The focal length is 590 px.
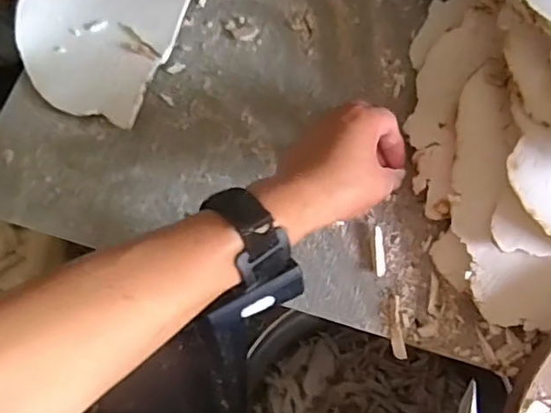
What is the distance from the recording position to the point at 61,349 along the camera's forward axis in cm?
27.8

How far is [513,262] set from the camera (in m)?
0.405

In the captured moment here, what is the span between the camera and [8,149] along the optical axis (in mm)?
499

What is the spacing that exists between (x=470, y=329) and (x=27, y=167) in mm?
365

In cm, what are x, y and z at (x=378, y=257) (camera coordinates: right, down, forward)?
(7.8, 3.9, 43.9)

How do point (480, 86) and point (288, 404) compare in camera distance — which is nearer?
point (480, 86)

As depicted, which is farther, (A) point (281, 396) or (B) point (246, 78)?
(A) point (281, 396)

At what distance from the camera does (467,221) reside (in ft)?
1.383

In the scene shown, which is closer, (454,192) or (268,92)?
(454,192)

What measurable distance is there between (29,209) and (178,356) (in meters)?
0.173

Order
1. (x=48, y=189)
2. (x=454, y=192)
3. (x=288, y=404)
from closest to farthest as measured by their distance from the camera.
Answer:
(x=454, y=192), (x=48, y=189), (x=288, y=404)

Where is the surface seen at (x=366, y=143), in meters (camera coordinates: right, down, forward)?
(0.061, -0.040, 0.393)

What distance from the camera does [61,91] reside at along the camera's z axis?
511 mm

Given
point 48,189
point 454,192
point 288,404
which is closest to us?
point 454,192

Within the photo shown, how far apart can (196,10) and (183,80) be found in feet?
0.221

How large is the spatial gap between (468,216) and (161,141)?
249 millimetres

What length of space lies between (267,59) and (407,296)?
231mm

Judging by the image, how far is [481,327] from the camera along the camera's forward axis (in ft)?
1.359

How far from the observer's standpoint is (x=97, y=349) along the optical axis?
0.292 m

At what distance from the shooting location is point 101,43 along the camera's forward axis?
0.524m

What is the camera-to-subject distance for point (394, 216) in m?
0.452

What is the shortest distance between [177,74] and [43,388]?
307mm

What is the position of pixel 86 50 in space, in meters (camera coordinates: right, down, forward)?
(-0.153, -0.126, 0.523)
